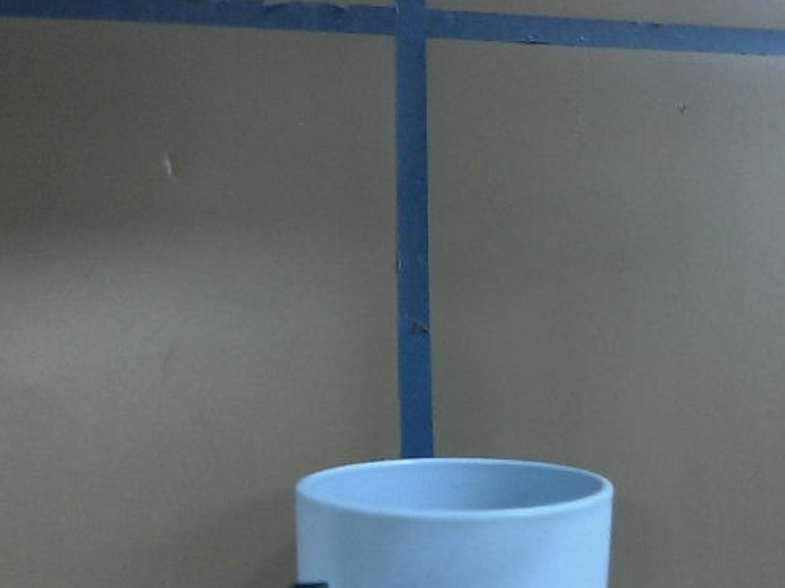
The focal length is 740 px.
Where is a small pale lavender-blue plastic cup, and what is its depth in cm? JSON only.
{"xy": [462, 566], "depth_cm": 14.7}
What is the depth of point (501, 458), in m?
0.228
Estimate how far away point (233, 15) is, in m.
0.231
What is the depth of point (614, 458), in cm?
23.3
